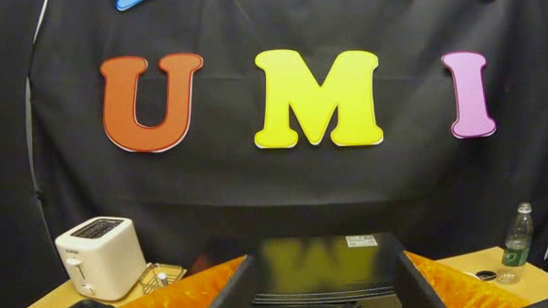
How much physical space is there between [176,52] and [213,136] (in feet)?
0.898

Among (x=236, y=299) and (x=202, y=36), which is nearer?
(x=236, y=299)

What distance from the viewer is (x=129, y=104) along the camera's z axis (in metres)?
0.727

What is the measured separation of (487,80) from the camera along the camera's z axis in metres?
0.678

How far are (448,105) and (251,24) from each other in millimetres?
583

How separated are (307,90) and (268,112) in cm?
11.3

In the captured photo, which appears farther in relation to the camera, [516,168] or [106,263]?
[516,168]

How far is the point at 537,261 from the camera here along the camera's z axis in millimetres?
656

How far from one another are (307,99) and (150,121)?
0.409 m

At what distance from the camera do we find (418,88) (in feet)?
2.324

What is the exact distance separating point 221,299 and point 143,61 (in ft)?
2.543

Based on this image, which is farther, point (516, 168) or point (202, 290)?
point (516, 168)

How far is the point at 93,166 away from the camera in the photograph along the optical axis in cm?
73.4

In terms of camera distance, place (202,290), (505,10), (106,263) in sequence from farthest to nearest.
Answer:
(505,10) > (106,263) > (202,290)

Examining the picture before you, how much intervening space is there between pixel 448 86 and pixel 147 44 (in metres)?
0.838

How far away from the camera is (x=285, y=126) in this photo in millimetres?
724

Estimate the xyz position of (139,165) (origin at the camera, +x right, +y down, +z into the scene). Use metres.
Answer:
(-0.355, 0.040, 0.734)

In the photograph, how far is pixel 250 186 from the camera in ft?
2.394

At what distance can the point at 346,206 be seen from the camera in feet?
2.369

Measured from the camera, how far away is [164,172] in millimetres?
734

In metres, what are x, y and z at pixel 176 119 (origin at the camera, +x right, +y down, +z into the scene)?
(-0.247, -0.093, 0.727)

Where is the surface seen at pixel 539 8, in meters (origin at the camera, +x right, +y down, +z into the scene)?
(0.904, -0.566, 0.616)

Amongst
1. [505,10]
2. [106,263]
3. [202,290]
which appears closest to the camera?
[202,290]
